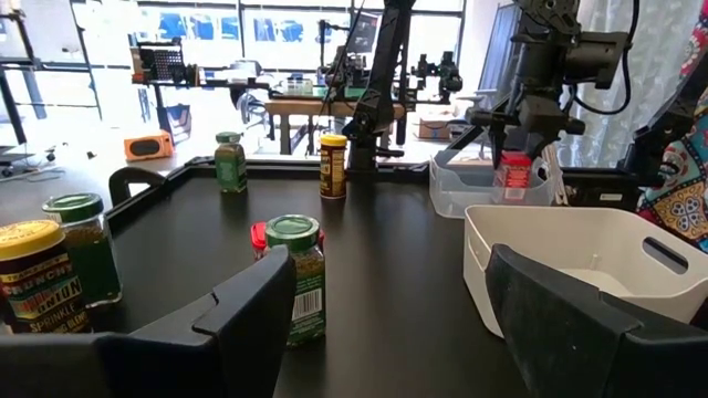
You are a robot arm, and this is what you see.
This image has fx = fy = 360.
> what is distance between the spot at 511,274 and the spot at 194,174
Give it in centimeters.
78.7 centimeters
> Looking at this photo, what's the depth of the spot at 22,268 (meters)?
0.290 meters
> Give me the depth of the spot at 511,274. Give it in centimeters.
9.0 centimeters
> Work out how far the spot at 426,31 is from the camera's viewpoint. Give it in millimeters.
3604 millimeters
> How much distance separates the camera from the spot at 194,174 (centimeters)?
76.9 centimeters
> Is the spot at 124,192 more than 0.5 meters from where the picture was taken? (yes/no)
yes
